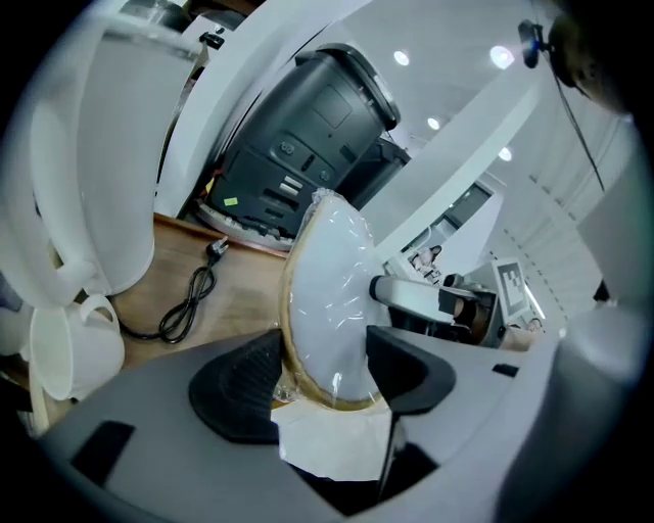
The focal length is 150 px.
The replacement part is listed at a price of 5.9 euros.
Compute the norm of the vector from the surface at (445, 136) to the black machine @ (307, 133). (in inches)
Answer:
About 27.2 inches.
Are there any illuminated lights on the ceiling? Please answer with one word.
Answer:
Yes
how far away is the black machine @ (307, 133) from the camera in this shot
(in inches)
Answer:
About 20.9 inches.
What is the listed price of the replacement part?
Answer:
5.9 euros
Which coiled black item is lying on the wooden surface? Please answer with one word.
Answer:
Cable
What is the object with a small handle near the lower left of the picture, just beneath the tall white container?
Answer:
It is a white mug.
